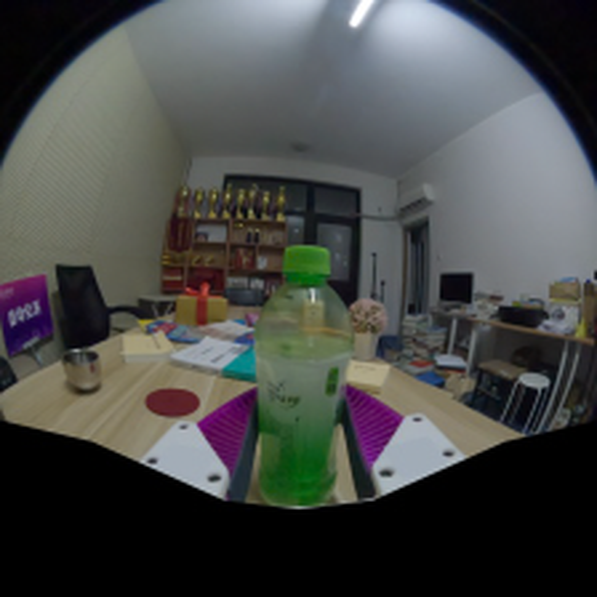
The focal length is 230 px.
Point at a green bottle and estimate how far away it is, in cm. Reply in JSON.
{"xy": [302, 374], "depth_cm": 10.0}
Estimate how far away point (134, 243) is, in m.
2.06
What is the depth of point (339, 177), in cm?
358.4
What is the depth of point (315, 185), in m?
3.55
